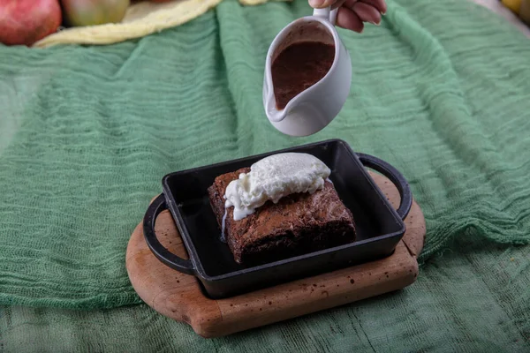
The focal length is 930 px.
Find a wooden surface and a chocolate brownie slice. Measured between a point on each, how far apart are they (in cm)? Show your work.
Wooden surface: at (276, 297), depth ~ 65.2 cm
Chocolate brownie slice: at (283, 224), depth ~ 66.4 cm
Offset in the image plane ~ 5.1 cm
Depth offset = 66.4 - 65.2 = 1.2 cm
Straight-line distance = sqrt(offset in the image plane**2 + depth offset**2) = sqrt(5.1**2 + 1.2**2) = 5.2 cm
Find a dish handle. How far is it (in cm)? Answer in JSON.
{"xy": [156, 244], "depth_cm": 65.9}
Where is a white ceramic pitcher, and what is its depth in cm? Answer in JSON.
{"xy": [320, 93], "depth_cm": 66.2}
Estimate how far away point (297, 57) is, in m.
0.71
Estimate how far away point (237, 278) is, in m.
0.63
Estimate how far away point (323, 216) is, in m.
0.67
